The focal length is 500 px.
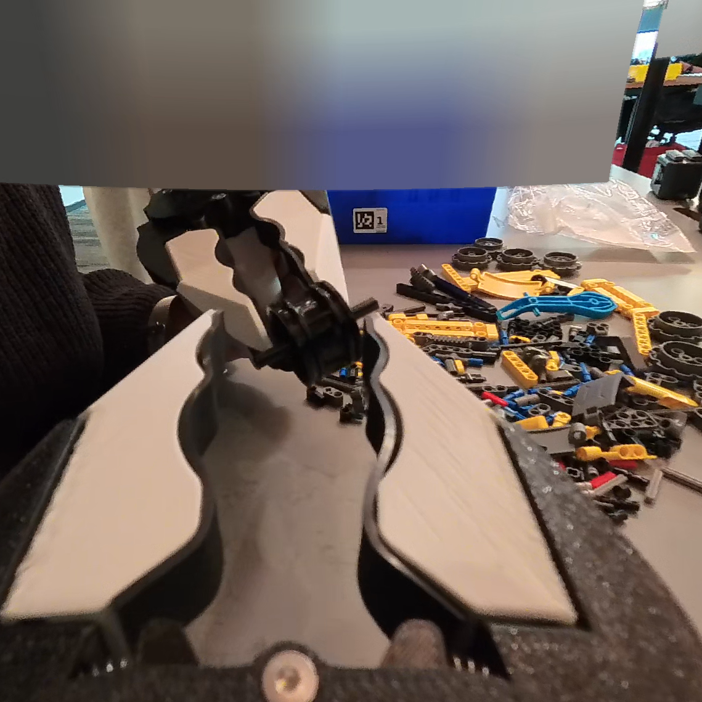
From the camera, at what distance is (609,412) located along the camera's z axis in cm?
30.9

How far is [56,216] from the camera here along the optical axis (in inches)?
11.06

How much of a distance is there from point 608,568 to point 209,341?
0.089m

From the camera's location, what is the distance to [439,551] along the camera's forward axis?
7.1 centimetres

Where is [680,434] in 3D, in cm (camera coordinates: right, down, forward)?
(18.2, 4.9, 30.1)

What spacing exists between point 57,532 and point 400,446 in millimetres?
58

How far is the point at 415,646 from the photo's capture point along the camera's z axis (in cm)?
5.9

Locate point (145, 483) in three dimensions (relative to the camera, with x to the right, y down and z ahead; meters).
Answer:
(-0.034, 0.022, 0.076)

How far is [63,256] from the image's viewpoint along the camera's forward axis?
0.875ft

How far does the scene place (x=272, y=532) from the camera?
23.6 centimetres

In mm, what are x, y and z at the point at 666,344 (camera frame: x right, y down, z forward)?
(210, -3, 364)

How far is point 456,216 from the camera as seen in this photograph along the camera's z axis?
599mm

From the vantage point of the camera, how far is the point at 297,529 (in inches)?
9.37

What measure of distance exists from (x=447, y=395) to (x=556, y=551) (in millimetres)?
37

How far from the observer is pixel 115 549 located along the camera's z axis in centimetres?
6.5
